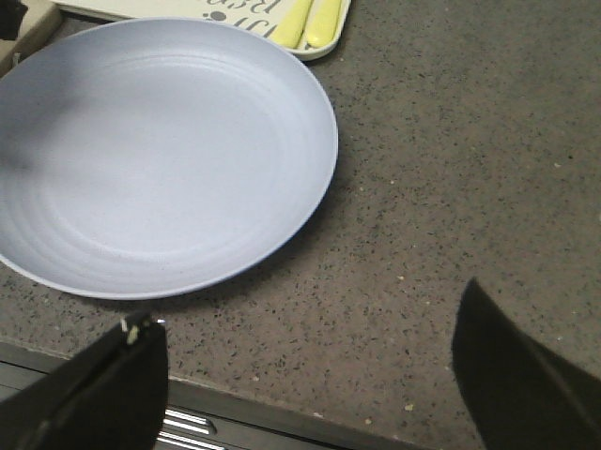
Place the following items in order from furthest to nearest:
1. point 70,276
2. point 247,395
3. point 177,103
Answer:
point 177,103 > point 70,276 > point 247,395

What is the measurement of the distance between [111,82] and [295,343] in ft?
0.765

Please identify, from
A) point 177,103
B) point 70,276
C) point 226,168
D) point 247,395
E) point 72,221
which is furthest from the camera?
point 177,103

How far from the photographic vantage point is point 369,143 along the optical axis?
0.331 m

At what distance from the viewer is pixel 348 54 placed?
383mm

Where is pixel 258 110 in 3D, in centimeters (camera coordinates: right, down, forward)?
(-2.9, -7.7, 34.1)

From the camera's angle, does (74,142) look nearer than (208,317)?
No

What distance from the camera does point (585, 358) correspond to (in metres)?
0.255

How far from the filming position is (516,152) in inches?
13.16

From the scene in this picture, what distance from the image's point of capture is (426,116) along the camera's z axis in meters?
0.349

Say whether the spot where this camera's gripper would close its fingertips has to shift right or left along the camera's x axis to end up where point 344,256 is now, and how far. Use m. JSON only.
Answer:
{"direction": "right", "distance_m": 0.025}

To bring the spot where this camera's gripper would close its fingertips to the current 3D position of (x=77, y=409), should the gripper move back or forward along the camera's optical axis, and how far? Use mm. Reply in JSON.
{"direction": "back", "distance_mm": 41}

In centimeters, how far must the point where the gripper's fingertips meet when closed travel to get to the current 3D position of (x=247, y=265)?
12.8

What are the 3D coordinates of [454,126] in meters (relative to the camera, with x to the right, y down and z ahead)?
(0.117, -0.065, 0.345)

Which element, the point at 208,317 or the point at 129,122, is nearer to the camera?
the point at 208,317

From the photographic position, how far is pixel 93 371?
84 mm

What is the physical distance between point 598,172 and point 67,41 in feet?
1.255

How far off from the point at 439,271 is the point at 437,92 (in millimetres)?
157

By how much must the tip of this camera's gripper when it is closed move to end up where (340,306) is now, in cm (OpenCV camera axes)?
(2.1, 2.0, 14.7)

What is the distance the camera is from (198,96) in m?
0.344

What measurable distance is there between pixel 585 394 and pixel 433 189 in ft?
0.810

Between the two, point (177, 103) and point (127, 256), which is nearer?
point (127, 256)

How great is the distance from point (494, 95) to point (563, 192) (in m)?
0.097

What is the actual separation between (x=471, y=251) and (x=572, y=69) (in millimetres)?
213

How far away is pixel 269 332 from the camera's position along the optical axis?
0.252 meters

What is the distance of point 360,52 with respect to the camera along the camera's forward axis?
0.384 meters

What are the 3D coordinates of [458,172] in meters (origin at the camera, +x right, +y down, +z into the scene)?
(0.111, -0.029, 0.321)
